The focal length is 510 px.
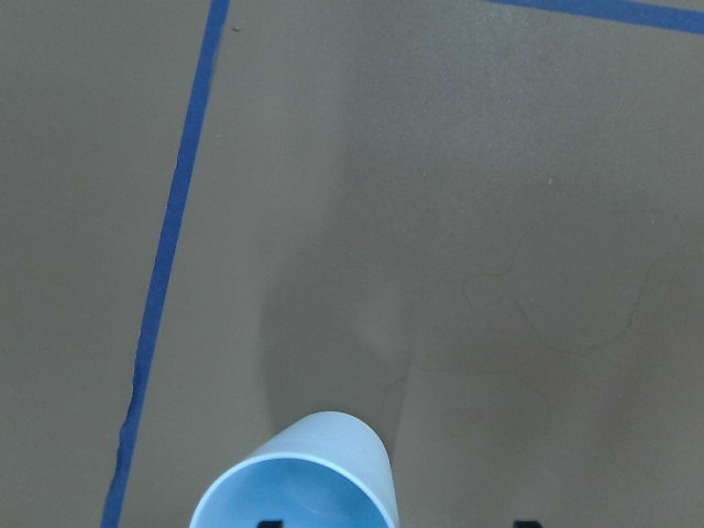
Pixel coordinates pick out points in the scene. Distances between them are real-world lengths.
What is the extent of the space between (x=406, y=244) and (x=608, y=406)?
0.402ft

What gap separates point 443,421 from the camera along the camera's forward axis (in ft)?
0.821

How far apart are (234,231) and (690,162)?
0.726ft

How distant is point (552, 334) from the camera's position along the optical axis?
243 millimetres

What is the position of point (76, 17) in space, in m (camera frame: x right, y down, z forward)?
(-0.149, -0.133, 0.273)

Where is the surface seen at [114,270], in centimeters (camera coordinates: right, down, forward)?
(-12.7, 0.4, 27.2)

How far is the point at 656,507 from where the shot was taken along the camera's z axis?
23.8cm

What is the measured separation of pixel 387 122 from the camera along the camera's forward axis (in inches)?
9.92

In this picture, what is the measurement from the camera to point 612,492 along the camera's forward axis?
240 millimetres

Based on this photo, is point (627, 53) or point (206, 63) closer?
point (627, 53)

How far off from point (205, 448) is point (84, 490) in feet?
0.245

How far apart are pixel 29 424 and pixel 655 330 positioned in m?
0.329

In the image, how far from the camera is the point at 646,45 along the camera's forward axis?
23.6 centimetres

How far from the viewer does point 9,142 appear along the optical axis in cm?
28.0

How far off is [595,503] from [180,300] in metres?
0.229

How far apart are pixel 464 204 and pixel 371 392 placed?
104 mm

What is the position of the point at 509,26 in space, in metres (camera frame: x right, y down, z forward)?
(0.076, -0.113, 0.244)

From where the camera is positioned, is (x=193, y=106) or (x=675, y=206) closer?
(x=675, y=206)

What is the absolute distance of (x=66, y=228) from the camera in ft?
0.904

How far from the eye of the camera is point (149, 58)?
26.8 centimetres

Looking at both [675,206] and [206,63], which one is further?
[206,63]
